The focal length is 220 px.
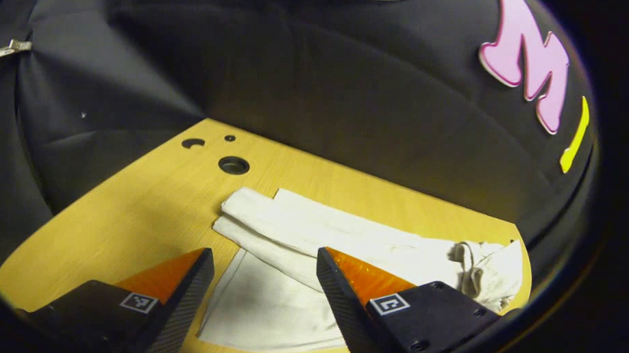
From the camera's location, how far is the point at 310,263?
243 mm

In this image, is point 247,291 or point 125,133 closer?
point 247,291

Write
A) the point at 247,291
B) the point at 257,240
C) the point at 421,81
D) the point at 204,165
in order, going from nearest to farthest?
the point at 247,291 → the point at 257,240 → the point at 421,81 → the point at 204,165

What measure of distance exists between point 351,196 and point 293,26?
334mm

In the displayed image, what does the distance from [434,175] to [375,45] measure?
32.4cm

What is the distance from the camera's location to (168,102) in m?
0.37

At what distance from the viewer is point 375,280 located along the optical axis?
10.9 centimetres

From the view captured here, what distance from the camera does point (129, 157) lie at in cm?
39.1

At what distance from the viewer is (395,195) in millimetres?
441

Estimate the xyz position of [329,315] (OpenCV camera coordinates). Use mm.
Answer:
(27, 174, 198)

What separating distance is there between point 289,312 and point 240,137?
386mm

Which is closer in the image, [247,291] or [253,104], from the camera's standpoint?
[247,291]

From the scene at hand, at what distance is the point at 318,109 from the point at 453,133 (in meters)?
0.26

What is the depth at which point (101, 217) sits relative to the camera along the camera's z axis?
168 mm

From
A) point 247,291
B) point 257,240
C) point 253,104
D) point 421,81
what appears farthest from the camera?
point 253,104

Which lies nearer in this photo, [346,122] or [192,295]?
[192,295]

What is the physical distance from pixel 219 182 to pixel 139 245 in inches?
6.57

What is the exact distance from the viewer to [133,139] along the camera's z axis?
379 millimetres

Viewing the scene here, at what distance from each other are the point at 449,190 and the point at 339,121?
1.101 feet

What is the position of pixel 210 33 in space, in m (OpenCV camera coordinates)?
(-0.160, -0.271, 0.259)

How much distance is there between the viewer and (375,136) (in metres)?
0.39

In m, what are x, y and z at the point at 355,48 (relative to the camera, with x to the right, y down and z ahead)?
(0.071, -0.205, 0.266)

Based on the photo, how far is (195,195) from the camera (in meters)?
0.27
